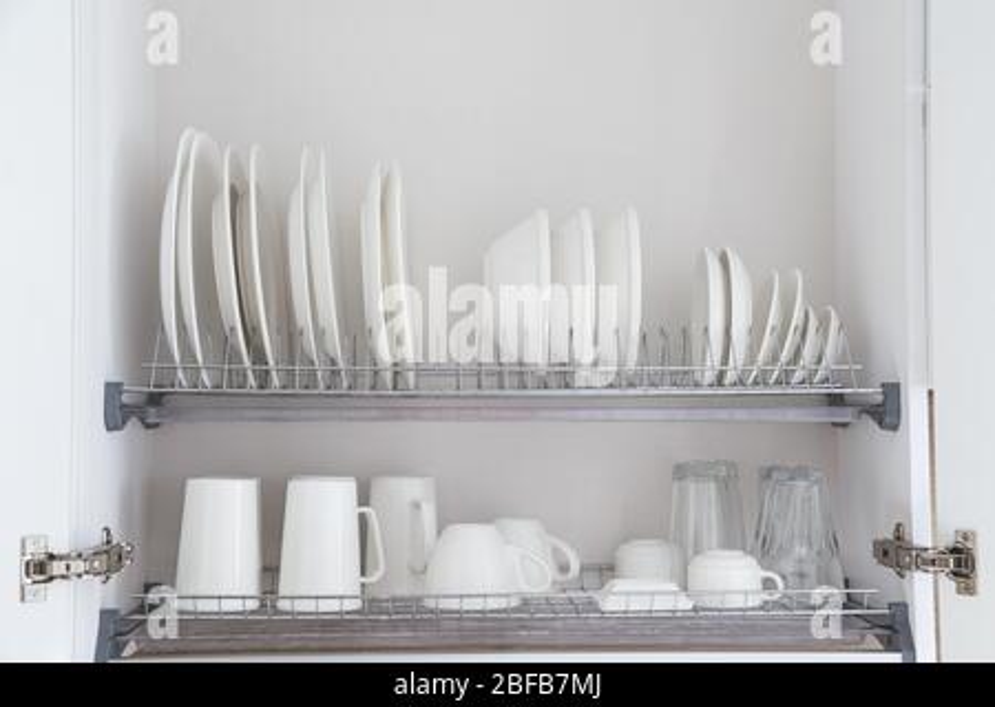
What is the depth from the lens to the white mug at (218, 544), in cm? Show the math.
Edge pixels: (218, 477), (218, 612)
Actual size across the view ≈ 15.1 cm
Size in the image = 612 - 477 = 135 px
Focal length ≈ 1280 px
Distance = focal length × actual size / size in the image = 1280 × 15.1 / 135 = 143.2 cm
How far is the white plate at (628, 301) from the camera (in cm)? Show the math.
Edge pixels: (617, 210), (623, 375)
Actual size across the view ≈ 19.2 cm
Size in the image = √((623 - 617)² + (375 - 210)²) = 165 px
Distance = focal length × actual size / size in the image = 1280 × 19.2 / 165 = 148.9 cm
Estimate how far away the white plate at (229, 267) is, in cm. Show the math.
Edge pixels: (229, 146), (245, 387)
Actual size across the view ≈ 27.4 cm
Size in the image = √((245 - 229)² + (387 - 146)²) = 242 px
Distance = focal length × actual size / size in the image = 1280 × 27.4 / 242 = 144.9 cm
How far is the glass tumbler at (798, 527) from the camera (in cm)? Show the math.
Edge pixels: (782, 465), (803, 590)
Actual size across the view ≈ 15.0 cm
Size in the image = √((803 - 782)² + (590 - 465)²) = 127 px
Distance = focal length × actual size / size in the image = 1280 × 15.0 / 127 = 151.2 cm
